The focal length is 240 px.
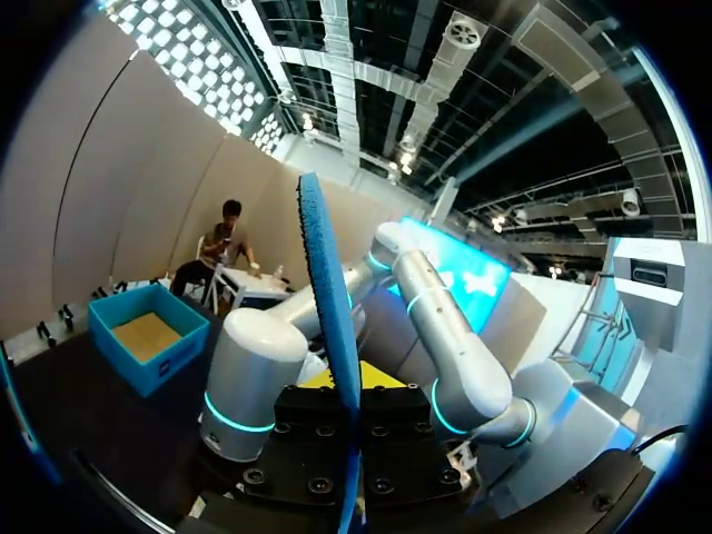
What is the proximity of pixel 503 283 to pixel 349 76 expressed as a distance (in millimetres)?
4450

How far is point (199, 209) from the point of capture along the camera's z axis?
80.56 inches

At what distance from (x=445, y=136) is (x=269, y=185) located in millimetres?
4821

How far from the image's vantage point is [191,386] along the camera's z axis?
549 mm

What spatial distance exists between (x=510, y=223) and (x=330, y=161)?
244.59 inches

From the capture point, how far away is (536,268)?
6.747 metres

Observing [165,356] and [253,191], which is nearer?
[165,356]

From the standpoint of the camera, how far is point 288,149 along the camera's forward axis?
278.76 inches

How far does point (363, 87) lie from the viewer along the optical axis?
4.112m

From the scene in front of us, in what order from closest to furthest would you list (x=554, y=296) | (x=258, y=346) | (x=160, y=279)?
(x=258, y=346), (x=160, y=279), (x=554, y=296)

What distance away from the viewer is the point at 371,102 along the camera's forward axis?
467.6cm

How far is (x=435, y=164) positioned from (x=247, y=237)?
5785mm

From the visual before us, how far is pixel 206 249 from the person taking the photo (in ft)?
6.811

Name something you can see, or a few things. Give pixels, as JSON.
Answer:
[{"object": "insole", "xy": [330, 313]}]

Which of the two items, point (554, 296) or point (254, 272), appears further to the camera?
point (554, 296)

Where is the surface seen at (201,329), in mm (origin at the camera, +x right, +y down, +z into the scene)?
(-522, 196, 669)

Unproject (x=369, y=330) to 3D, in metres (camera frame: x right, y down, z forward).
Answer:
(0.148, 0.548, 2.165)

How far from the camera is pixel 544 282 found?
103.83 inches
